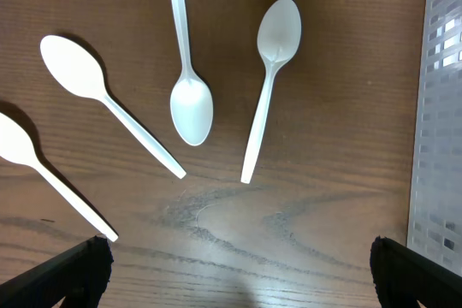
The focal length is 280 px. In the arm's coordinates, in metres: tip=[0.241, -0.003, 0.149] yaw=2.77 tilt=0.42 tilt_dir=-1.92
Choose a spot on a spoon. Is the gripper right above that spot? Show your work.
Spoon: pixel (73, 65)
Spot straight below the gripper: (238, 185)
Gap right in the image ≈ -0.148 m
Gap up in the image ≈ 0.107 m
Image right, in the arm's axes = (cos(yaw), sin(yaw)) = (cos(2.77), sin(2.77)) = (-0.932, 0.363)
Image up, in the arm's axes = (-sin(yaw), cos(yaw)) = (-0.363, -0.932)
Move = gap right · image right + gap up · image up = -0.148 · (-0.932, 0.363) + 0.107 · (-0.363, -0.932) = (0.099, -0.153) m
Target = tip + move = (0.241, -0.003) + (0.099, -0.153) = (0.340, -0.156) m
Distance to move = √(0.099² + (-0.153)²) = 0.182 m
Lined up (within 0.02 m)? 0.182 ≥ 0.02, so no
